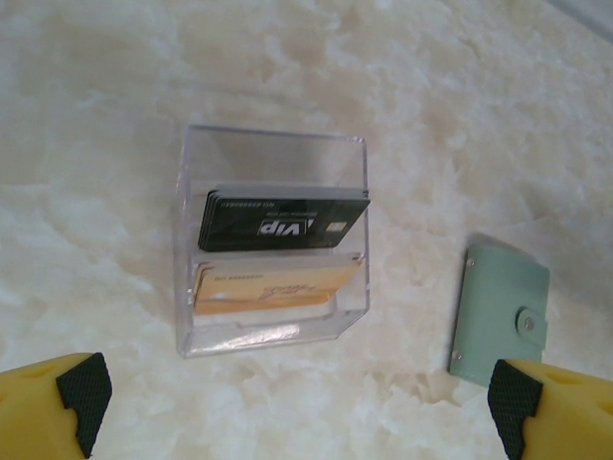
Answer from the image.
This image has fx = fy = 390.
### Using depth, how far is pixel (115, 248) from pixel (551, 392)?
~219 mm

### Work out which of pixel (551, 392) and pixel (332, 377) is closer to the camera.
pixel (551, 392)

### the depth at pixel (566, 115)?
~412 mm

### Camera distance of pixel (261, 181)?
~267 mm

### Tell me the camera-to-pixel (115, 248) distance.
~225 mm

